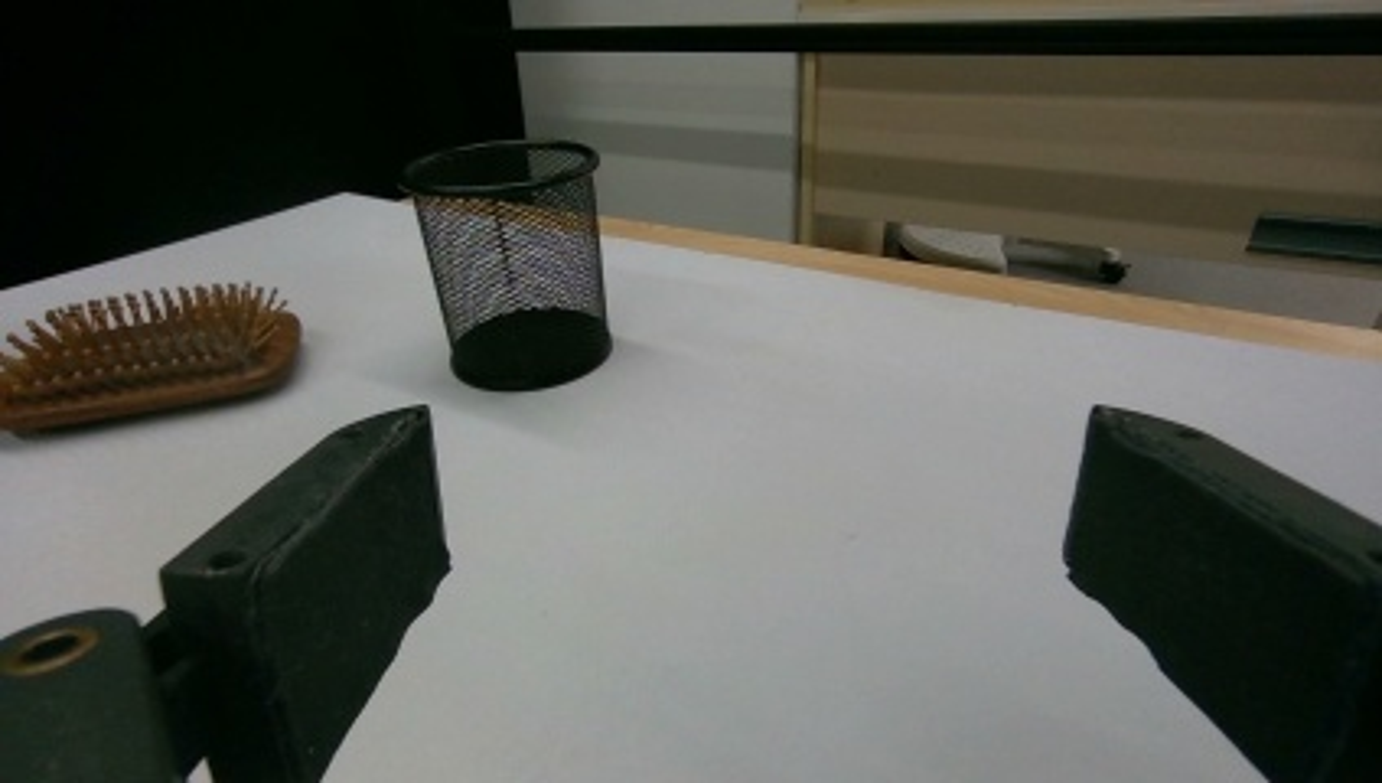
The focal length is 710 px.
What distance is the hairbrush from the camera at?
Around 0.341 meters.
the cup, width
About 0.076 meters, judging by the image.
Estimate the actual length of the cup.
Approximately 0.126 meters.
